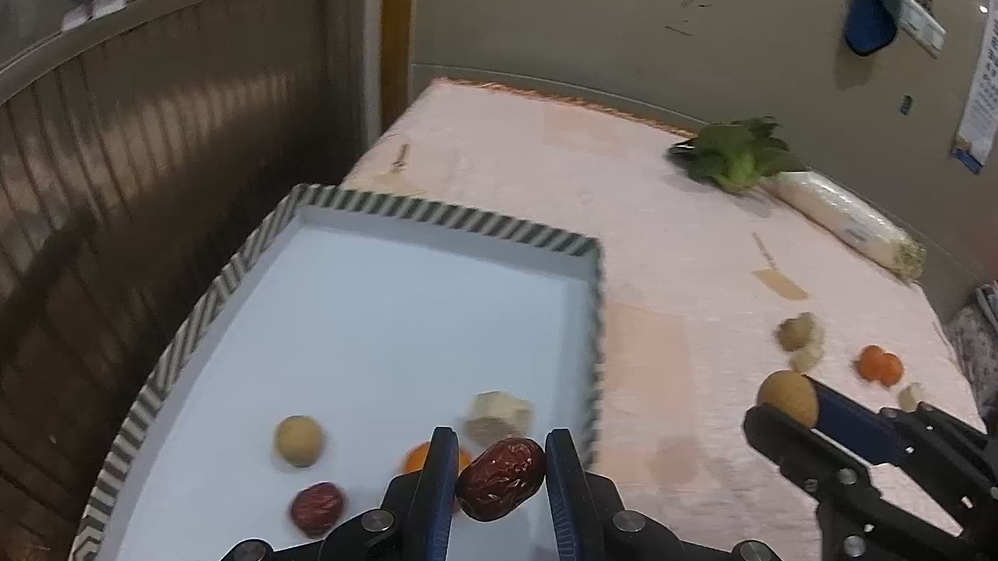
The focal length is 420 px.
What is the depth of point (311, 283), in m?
0.264
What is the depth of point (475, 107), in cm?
49.6
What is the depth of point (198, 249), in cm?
33.7
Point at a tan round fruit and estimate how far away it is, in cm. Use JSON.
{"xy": [297, 441], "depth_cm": 17.9}
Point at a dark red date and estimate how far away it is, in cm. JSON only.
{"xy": [503, 478], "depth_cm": 10.8}
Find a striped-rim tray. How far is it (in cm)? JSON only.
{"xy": [436, 218], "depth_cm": 28.3}
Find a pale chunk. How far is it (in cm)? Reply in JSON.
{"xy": [498, 415], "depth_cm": 19.0}
